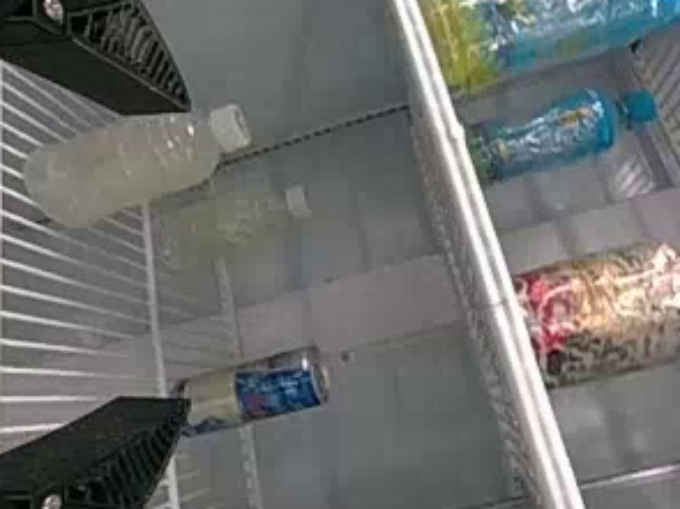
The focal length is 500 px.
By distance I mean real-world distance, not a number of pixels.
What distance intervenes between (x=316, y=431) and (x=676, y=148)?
52.4 centimetres

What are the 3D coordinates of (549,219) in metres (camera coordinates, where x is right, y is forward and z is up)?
(0.246, 0.572, 0.041)

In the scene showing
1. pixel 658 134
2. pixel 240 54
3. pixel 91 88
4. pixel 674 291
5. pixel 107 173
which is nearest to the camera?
pixel 91 88

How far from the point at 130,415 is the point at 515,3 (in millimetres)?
293

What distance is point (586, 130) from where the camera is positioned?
0.426 m

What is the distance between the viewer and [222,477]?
0.577 metres

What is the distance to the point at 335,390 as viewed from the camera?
59.3 cm

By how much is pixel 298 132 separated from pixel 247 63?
5.59 inches

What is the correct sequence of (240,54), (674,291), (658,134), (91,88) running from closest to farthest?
(91,88) → (674,291) → (240,54) → (658,134)

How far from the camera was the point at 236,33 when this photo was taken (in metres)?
0.466

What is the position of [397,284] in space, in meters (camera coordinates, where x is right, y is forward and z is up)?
(0.069, 0.589, -0.035)

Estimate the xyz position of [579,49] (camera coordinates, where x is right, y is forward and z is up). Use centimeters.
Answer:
(14.8, 29.8, 12.7)

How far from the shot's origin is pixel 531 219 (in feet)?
1.900

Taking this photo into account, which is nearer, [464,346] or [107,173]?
[107,173]

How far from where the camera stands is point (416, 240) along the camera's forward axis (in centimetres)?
61.7

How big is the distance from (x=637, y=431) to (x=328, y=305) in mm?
363

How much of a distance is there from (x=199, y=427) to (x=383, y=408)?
220 mm

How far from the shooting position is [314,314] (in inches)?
23.89

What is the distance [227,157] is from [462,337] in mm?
373

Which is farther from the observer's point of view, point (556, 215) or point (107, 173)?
point (556, 215)

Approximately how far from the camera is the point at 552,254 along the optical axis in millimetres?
551

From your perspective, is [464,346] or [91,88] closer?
[91,88]

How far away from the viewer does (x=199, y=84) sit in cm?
52.2
